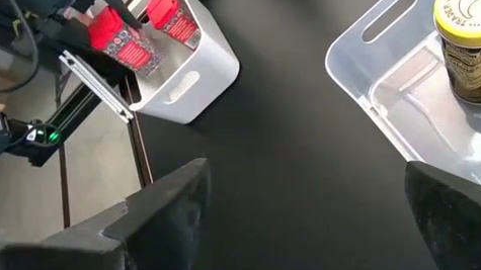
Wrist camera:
To drop the red-topped paprika tin at (117, 39) out of the shot soonest, which way should the camera pan, left or right? Return JSON.
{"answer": "right"}
Of two statements, 'the red-topped paprika tin at (117, 39) is left of the centre' and 'the red-topped paprika tin at (117, 39) is right of the centre', which is false, the second or the first? Return JSON.
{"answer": "the second"}
